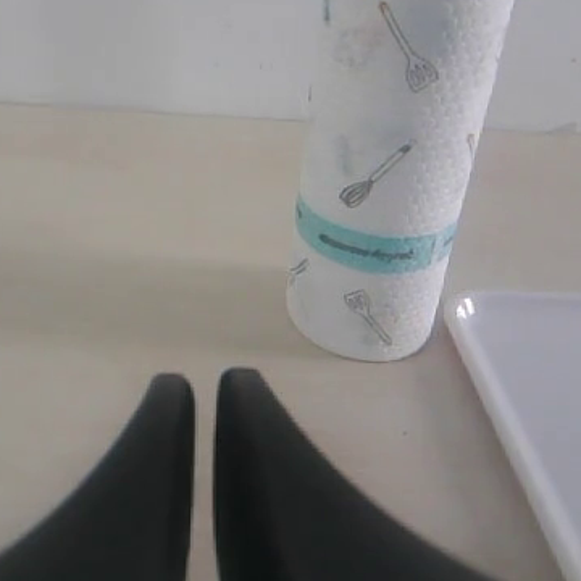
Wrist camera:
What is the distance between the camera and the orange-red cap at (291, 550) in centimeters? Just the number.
not visible

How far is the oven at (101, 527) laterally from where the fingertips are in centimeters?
not in frame

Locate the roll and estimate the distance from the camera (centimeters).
(402, 142), 35.1 cm

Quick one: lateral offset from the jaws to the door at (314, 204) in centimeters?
not in this picture

